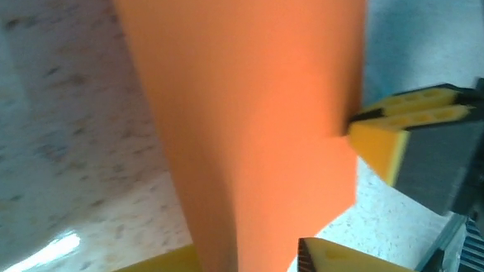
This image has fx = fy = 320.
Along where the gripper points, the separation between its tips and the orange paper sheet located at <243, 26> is 6.4 centimeters.
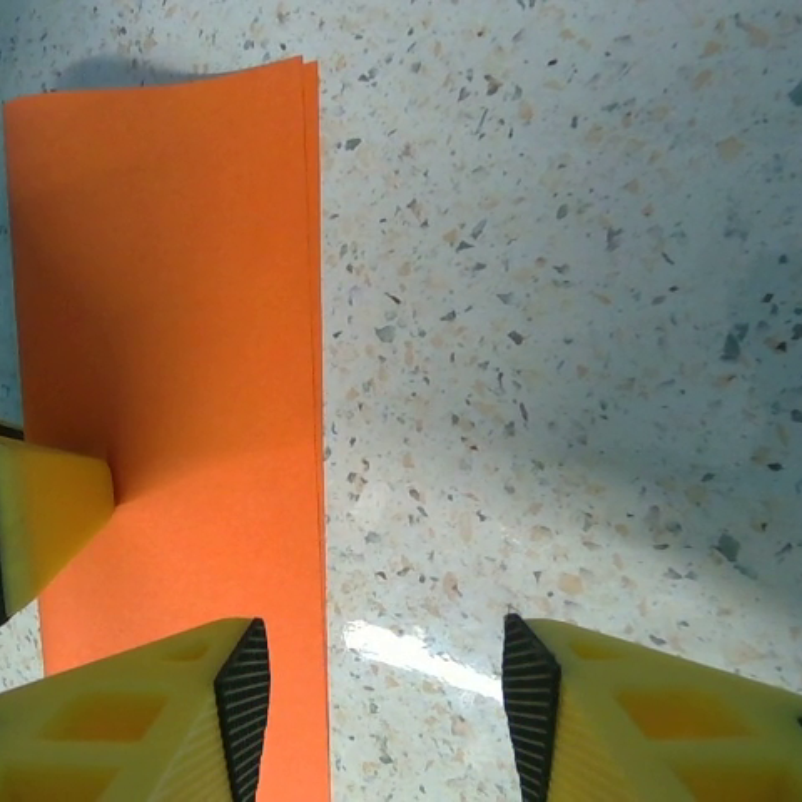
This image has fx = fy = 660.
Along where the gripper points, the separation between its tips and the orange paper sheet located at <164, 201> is 9.7 centimeters.
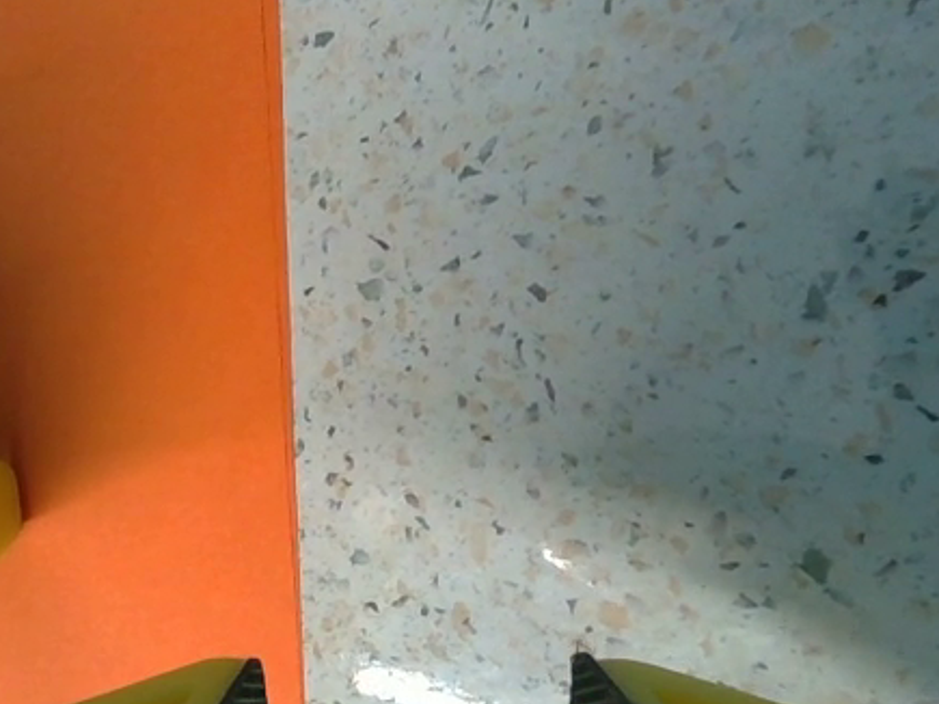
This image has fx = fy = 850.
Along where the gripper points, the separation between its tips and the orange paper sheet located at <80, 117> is 9.4 centimeters.
